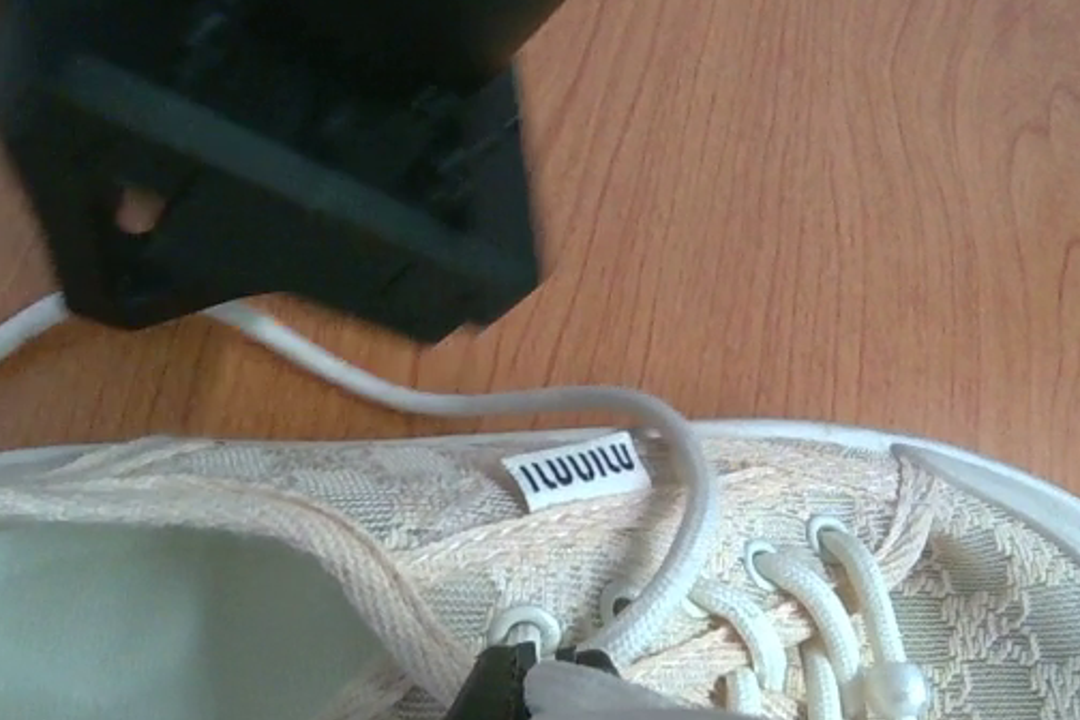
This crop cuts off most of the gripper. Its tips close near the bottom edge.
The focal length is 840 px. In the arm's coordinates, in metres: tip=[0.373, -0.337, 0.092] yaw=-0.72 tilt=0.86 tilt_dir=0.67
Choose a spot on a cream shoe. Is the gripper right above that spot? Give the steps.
Cream shoe: at (1021, 633)
Going straight down, the gripper lands at: (546, 700)
Offset right in the picture ≈ 0.094 m
Offset up in the picture ≈ 0.014 m
Picture right, in the arm's axes = (cos(yaw), sin(yaw)) = (cos(-0.72), sin(-0.72)) = (0.752, -0.659)
Picture up, in the arm's axes = (-sin(yaw), cos(yaw)) = (0.659, 0.752)
Move = offset right · picture right + offset up · picture up = 0.094 · (0.752, -0.659) + 0.014 · (0.659, 0.752) = (0.080, -0.051) m
Goal = tip + move = (0.373, -0.337) + (0.080, -0.051) = (0.453, -0.388) m
Length of the move = √(0.080² + (-0.051)²) = 0.095 m
Lined up (within 0.02 m)? 0.095 ≥ 0.02, so no
